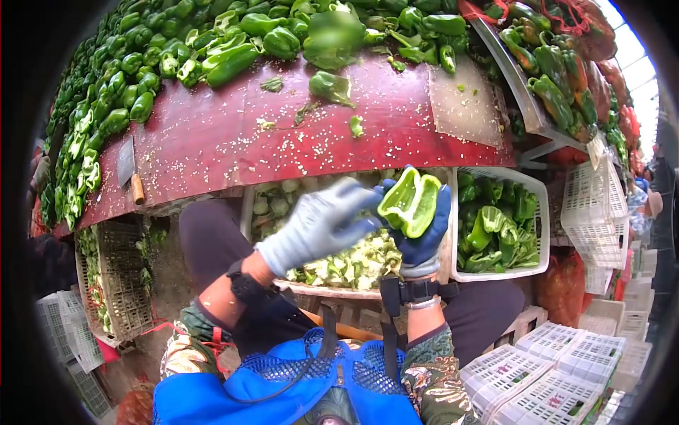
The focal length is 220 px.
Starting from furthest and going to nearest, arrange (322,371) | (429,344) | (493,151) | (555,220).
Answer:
(555,220), (493,151), (429,344), (322,371)

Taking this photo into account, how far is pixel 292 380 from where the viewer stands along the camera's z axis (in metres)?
0.212

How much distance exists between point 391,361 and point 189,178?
54.3cm

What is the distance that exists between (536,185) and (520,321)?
635mm

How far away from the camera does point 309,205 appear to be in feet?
0.808

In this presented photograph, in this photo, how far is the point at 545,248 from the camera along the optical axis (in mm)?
612

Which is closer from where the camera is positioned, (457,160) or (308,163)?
(308,163)

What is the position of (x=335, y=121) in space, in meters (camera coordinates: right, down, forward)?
(-0.049, -0.206, 0.425)

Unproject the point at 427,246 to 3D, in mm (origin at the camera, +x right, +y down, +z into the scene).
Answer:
(103, 41, 315)

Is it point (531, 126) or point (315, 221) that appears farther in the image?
point (531, 126)

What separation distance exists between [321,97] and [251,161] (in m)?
0.202

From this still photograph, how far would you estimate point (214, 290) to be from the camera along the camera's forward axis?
21.9cm

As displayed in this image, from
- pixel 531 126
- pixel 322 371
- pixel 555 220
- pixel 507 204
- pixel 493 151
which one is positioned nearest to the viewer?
pixel 322 371

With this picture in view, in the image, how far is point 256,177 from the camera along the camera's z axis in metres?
0.387

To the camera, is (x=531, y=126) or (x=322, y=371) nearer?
(x=322, y=371)

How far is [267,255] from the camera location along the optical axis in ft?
0.763

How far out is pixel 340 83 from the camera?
41.4 cm

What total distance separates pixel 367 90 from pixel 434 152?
213mm

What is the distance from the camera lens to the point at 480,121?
1.641 ft

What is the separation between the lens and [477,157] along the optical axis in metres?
0.489

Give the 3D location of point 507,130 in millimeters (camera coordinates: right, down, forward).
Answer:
(873, -518, 975)

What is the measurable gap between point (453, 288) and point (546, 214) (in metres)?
0.697

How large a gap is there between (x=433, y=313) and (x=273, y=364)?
0.255 metres
